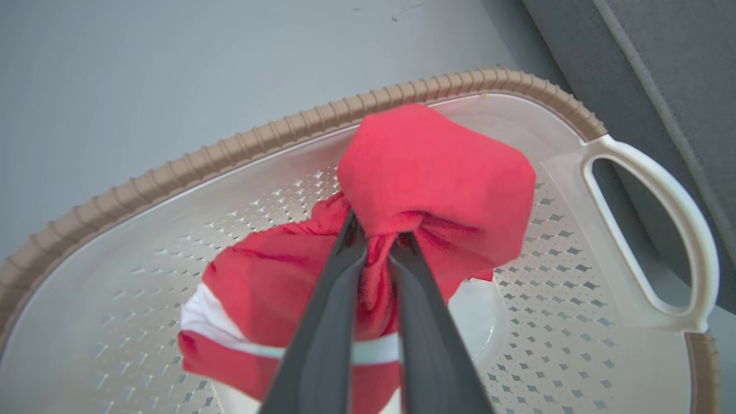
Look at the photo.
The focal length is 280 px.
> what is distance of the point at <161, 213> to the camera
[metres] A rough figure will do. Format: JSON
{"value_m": 0.11}
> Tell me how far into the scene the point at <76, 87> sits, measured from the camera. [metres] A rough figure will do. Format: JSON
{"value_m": 0.25}
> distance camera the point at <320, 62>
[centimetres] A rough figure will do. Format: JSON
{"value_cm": 30}
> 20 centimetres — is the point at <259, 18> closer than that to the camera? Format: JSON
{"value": false}
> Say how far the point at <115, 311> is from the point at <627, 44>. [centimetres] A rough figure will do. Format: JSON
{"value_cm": 39}
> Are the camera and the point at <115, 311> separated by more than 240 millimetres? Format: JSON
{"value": false}
